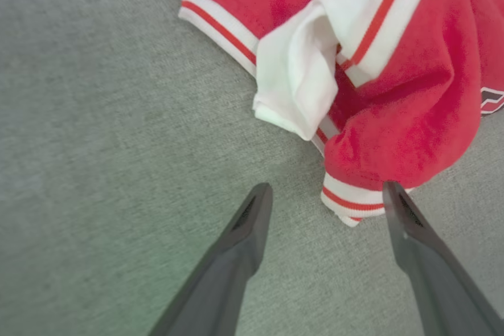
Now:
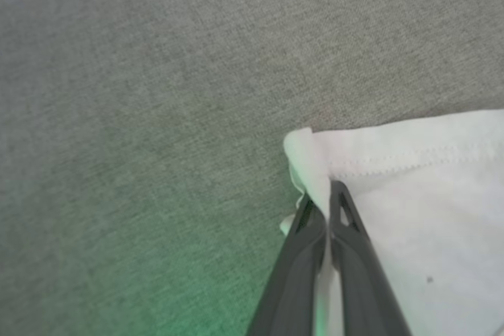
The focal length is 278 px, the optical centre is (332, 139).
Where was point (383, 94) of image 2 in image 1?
out of view
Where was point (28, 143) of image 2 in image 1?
out of view
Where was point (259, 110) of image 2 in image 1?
out of view
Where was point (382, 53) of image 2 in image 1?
out of view
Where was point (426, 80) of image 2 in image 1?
out of view
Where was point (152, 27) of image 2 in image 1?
out of view
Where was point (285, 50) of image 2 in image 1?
out of view
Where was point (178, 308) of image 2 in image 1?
out of view
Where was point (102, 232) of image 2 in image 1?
out of view
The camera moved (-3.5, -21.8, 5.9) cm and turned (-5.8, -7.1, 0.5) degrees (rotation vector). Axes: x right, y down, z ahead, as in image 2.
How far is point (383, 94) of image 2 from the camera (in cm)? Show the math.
Same point in image 1: out of view, so can't triangulate
Depth by eye ≈ 12.8 cm
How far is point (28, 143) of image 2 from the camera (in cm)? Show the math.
Same point in image 1: out of view, so can't triangulate
Depth by eye ≈ 10.7 cm
